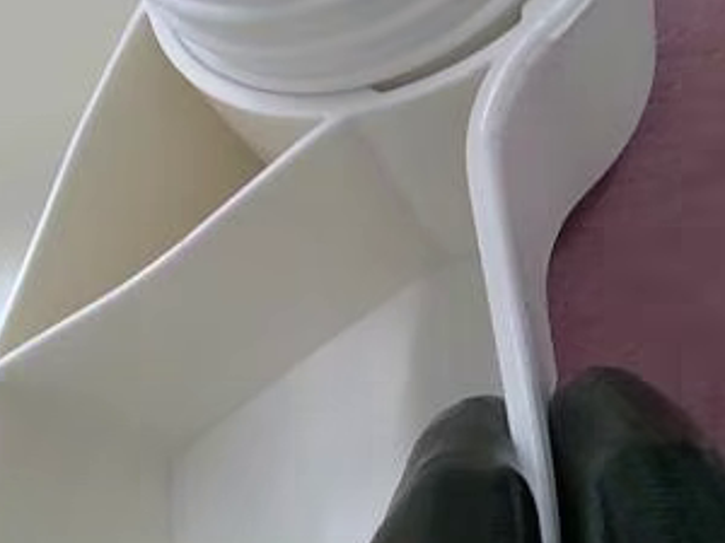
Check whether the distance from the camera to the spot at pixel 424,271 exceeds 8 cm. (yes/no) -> Yes
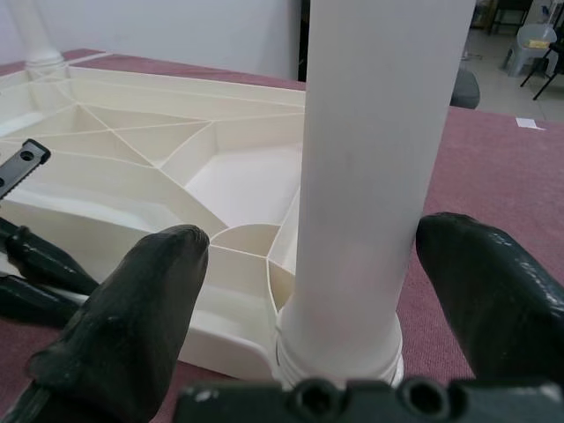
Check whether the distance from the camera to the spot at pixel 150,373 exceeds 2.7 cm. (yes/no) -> Yes
